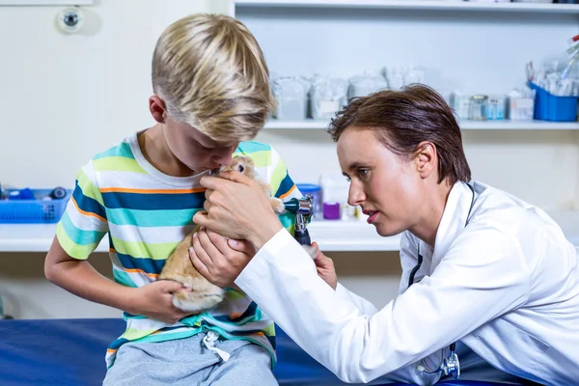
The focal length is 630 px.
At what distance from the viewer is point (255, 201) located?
4.13 feet

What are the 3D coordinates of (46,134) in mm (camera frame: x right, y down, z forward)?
(-1083, -260, 2809)

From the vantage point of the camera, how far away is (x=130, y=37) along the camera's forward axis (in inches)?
108

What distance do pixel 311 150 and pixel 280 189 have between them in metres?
1.48

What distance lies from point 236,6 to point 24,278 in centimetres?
159

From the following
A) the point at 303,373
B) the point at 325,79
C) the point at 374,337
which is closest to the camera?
the point at 374,337

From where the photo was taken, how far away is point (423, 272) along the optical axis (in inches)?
62.0

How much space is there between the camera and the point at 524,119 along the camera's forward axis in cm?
285

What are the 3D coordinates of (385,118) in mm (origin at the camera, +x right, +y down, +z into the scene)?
(208, -162, 1365)

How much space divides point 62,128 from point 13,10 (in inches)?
21.1

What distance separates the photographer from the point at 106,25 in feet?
8.94

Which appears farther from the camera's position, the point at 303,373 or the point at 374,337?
the point at 303,373

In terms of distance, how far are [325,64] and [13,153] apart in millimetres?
1457

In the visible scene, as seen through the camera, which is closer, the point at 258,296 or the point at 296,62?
the point at 258,296

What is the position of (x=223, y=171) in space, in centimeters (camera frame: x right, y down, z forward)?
(-14, -5, 132)

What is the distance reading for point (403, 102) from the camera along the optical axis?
138 cm

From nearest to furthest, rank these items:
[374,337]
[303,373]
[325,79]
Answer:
[374,337]
[303,373]
[325,79]

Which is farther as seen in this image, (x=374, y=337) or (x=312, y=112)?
(x=312, y=112)

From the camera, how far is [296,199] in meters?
1.39

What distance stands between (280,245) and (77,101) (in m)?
1.87

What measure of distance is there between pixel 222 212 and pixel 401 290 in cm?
64

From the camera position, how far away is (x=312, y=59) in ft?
9.22

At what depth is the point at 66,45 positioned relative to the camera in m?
2.73
